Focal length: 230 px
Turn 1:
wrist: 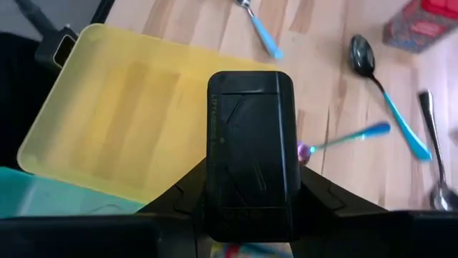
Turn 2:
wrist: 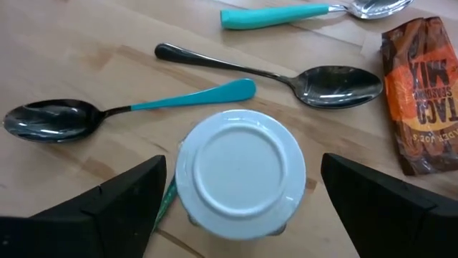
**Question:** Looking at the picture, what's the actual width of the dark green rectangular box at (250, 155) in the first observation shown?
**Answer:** Something like 30 millimetres.

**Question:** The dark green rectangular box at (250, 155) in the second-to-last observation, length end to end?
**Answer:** It measures roughly 56 millimetres.

